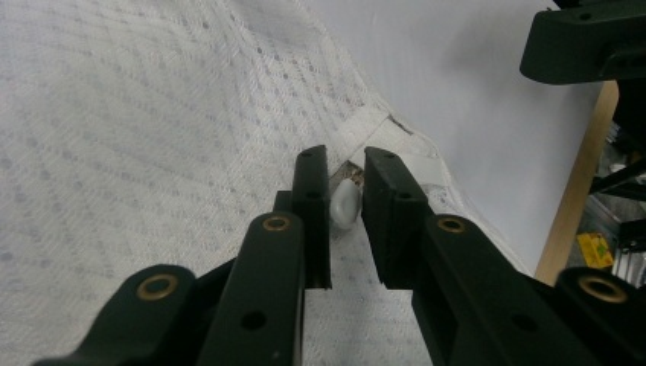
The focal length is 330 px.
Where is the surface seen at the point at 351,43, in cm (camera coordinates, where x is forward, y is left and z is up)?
(14.2, -1.2, 6.0)

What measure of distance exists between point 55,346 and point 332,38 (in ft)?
0.442

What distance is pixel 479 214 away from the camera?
0.457 ft

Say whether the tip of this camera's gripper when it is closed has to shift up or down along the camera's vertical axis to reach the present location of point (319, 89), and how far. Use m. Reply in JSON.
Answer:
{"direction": "up", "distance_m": 0.031}

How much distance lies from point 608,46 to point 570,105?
12.2 centimetres

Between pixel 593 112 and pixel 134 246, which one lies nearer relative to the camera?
pixel 134 246

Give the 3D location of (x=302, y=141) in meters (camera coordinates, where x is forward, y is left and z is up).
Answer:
(0.118, 0.007, 0.015)

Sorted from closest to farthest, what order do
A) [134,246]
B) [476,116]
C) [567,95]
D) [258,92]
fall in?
[134,246] → [258,92] → [476,116] → [567,95]

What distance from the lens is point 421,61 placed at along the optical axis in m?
0.154

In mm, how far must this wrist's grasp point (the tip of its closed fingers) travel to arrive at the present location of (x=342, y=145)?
16

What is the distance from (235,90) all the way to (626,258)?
148.4cm

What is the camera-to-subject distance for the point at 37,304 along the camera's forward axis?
7.8 centimetres

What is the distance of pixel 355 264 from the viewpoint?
10.8 cm

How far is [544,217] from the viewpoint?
0.539 ft

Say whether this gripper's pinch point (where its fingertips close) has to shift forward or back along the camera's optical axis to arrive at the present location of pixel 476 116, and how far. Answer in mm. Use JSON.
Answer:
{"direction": "forward", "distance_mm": 48}

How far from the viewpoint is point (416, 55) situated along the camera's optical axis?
0.155 meters

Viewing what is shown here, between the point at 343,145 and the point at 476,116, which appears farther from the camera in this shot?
the point at 476,116

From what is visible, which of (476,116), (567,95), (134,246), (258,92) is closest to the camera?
(134,246)

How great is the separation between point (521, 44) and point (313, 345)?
19.9cm

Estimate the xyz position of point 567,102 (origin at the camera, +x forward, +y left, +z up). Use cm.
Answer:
(19.3, -14.4, 4.7)

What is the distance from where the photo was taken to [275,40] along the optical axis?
0.125m

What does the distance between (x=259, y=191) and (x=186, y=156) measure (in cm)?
2.5

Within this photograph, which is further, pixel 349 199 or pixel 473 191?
pixel 473 191

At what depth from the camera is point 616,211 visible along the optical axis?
1195 millimetres

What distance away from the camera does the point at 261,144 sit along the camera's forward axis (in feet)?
0.367

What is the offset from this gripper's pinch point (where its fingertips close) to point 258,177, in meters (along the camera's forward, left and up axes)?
(0.001, 0.026, -0.003)

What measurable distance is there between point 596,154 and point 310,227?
0.219 meters
